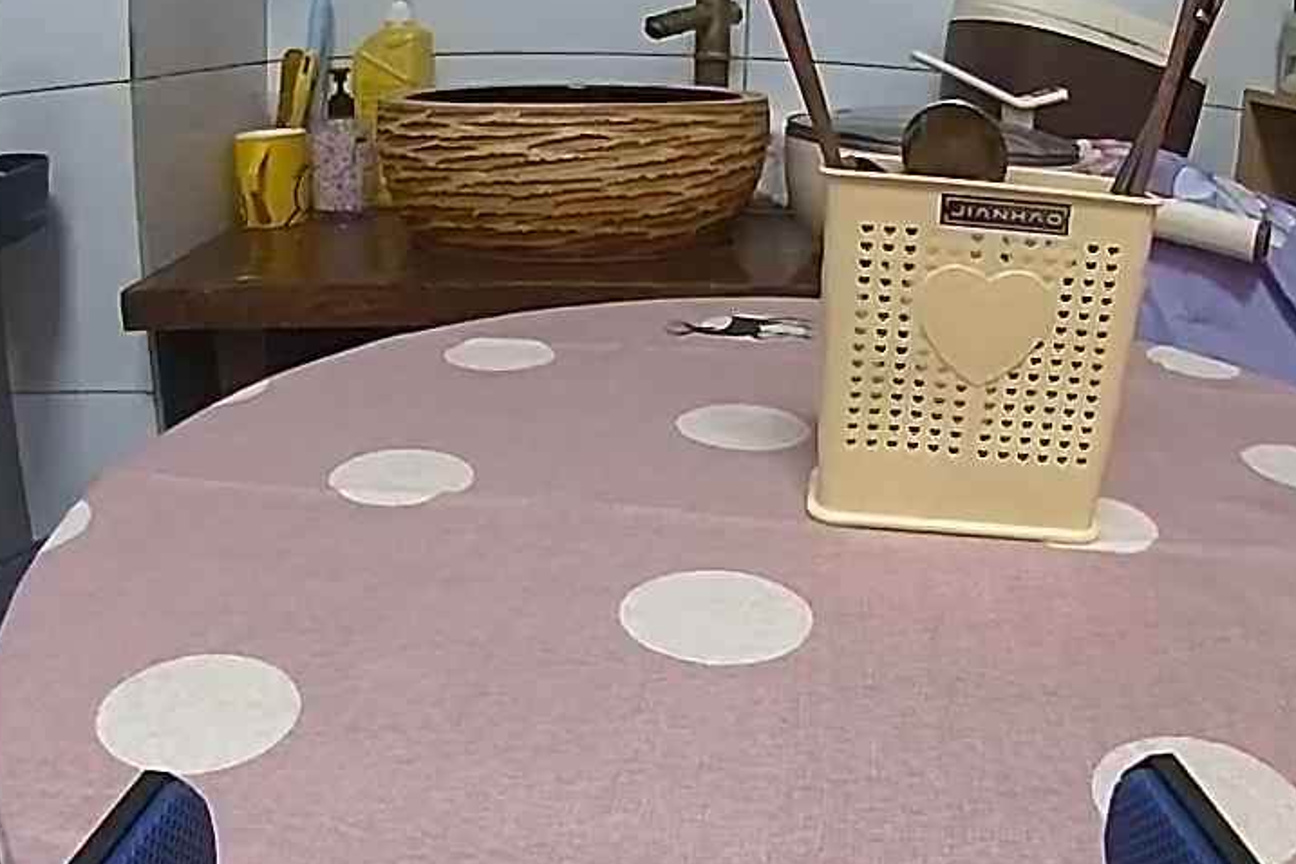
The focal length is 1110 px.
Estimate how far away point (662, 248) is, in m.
0.992
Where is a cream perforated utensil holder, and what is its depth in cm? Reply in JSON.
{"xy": [984, 309], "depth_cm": 43.7}
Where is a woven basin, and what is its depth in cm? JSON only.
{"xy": [541, 170], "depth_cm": 90.3}
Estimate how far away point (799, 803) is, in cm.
30.7
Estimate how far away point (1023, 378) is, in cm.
44.7
